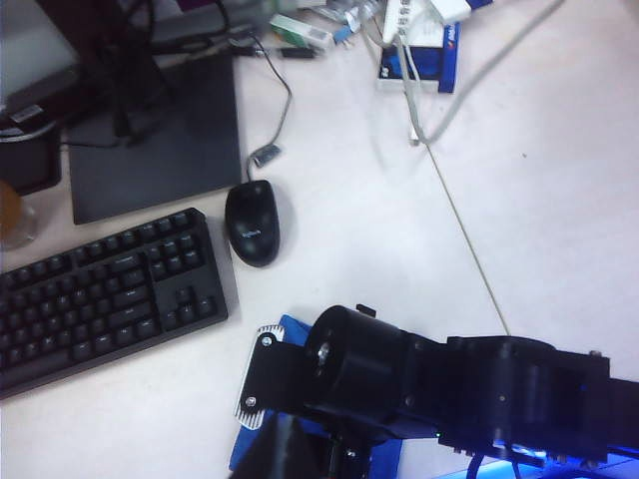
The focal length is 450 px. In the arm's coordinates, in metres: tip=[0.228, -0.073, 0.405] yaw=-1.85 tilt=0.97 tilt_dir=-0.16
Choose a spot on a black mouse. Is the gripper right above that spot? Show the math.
Black mouse: pixel (252, 223)
Where the gripper would land: (384, 455)
Error right in the picture ≈ -0.138 m
Error up in the picture ≈ 0.234 m
Picture right, in the arm's axes = (cos(yaw), sin(yaw)) = (cos(-1.85), sin(-1.85)) = (-0.276, -0.961)
Picture up, in the arm's axes = (-sin(yaw), cos(yaw)) = (0.961, -0.276)
Move = error right * picture right + error up * picture up = -0.138 * (-0.276, -0.961) + 0.234 * (0.961, -0.276) = (0.263, 0.068) m
Target = tip + move = (0.228, -0.073) + (0.263, 0.068) = (0.491, -0.005) m
Distance to move = sqrt(0.263^2 + 0.068^2) = 0.272 m
Lined up (within 0.02 m)? 0.272 >= 0.02, so no
